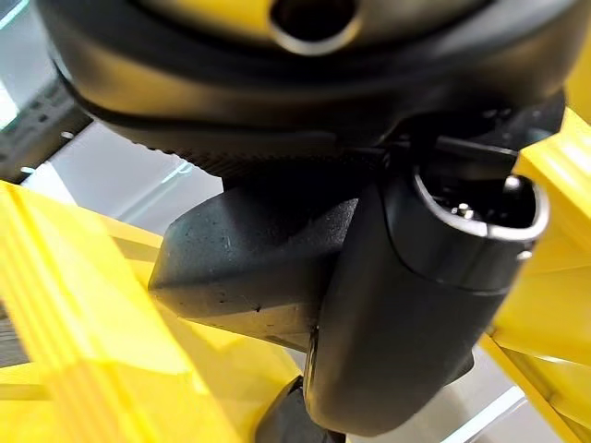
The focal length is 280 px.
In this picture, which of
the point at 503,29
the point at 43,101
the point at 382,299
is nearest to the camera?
the point at 503,29

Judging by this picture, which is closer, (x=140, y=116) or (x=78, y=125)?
(x=140, y=116)

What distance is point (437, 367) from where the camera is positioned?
7.0cm

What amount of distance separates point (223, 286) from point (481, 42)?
7.7 cm

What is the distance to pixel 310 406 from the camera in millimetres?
92

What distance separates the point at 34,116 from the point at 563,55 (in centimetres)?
40.8

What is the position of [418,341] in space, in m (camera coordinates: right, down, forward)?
(0.026, 0.025, 0.066)

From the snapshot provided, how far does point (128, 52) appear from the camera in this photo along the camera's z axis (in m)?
0.044

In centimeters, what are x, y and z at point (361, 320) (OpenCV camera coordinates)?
(1.2, 2.1, 6.8)

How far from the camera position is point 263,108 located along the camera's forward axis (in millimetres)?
50

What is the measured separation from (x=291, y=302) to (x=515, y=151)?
0.063 meters

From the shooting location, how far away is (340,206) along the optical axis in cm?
7.4

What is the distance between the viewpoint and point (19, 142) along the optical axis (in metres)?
0.282

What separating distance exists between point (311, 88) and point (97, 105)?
41 mm

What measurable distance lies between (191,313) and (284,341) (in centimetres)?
3.4

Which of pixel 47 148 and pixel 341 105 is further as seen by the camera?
pixel 47 148

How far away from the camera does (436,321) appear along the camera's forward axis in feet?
0.206

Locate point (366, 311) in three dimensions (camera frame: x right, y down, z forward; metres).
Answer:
(0.013, 0.018, 0.067)

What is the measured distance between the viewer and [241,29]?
0.042 meters

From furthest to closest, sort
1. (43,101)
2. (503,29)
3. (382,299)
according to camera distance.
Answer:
(43,101) → (382,299) → (503,29)

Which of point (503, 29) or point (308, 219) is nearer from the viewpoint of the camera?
point (503, 29)

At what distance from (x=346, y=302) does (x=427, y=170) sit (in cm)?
3.6

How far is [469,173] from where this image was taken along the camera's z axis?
0.056 meters
